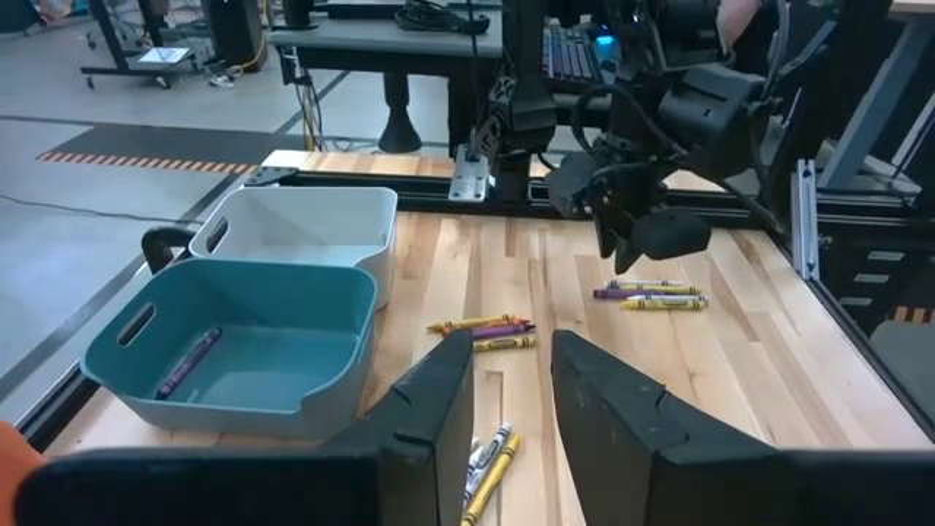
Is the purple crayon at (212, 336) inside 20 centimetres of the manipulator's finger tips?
no
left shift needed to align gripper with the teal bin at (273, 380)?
yes
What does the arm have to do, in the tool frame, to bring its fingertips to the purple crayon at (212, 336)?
left: 263 millimetres / down: 164 millimetres / forward: 310 millimetres
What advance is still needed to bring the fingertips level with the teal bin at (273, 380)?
270 millimetres
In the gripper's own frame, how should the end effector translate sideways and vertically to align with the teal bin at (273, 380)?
left: 191 millimetres / down: 188 millimetres
